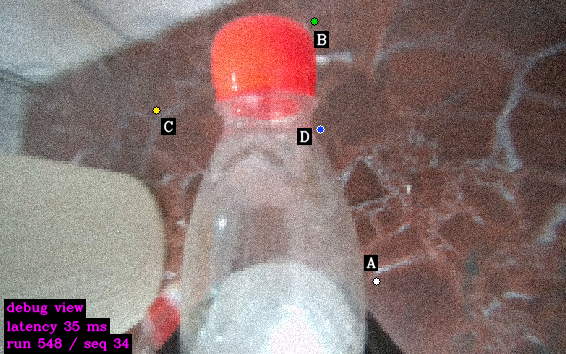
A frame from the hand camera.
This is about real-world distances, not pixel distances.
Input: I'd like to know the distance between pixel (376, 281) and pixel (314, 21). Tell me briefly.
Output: Going straight from pixel (376, 281) to pixel (314, 21) covers 25.9cm.
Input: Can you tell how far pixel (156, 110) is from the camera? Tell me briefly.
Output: Pixel (156, 110) is at a depth of 30.4cm.
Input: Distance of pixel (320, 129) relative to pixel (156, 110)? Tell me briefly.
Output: The distance from pixel (156, 110) to pixel (320, 129) is 25.3cm.
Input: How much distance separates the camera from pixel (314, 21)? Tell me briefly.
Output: From the viewpoint of this photo, pixel (314, 21) is 22.2cm away.
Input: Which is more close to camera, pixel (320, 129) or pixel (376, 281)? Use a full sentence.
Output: Of pixel (320, 129) and pixel (376, 281), the shallower in depth is pixel (376, 281).
